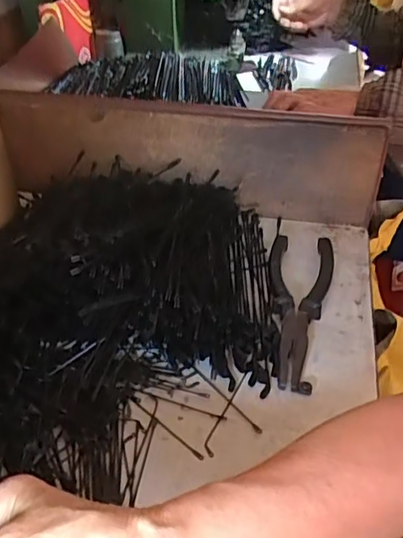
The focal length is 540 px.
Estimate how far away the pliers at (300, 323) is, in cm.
46.7
